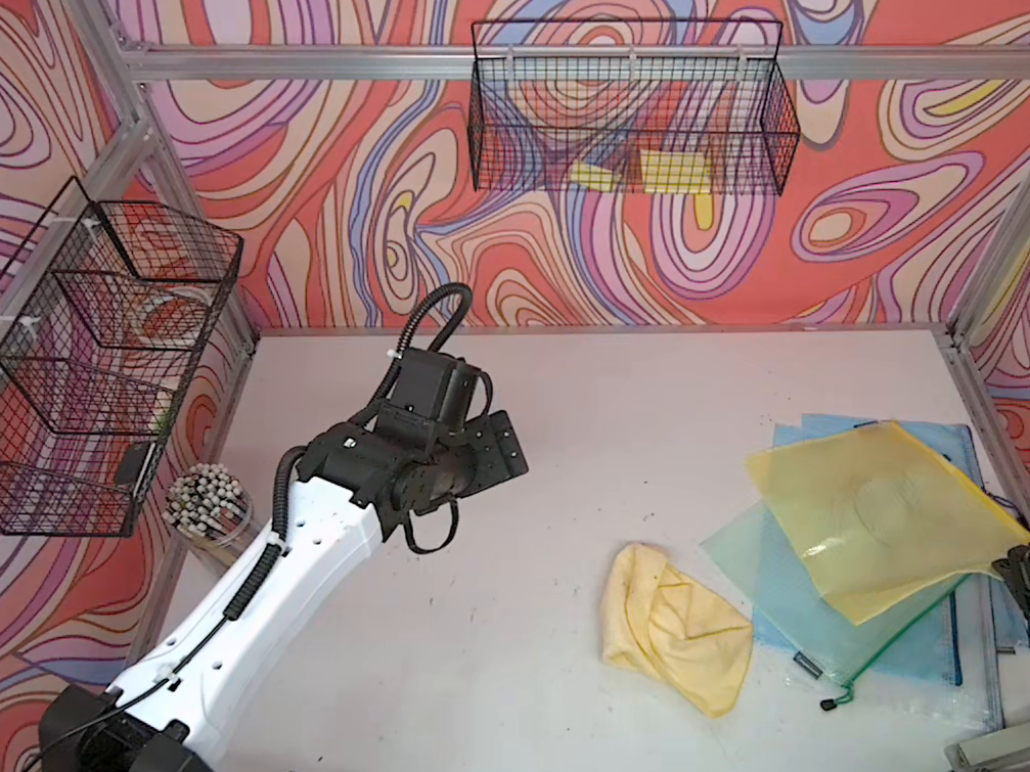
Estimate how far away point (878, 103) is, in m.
0.986
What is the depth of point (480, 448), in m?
0.708
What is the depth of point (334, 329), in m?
1.261
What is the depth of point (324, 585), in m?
0.502
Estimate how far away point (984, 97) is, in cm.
97.3
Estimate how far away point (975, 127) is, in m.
1.003
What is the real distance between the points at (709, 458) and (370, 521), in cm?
64.4
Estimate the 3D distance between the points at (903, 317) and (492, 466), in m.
0.879
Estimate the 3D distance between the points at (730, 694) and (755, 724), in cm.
4.1
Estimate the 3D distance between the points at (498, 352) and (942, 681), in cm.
78.6
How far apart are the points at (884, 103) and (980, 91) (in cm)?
11.9
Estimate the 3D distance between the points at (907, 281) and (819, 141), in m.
0.316
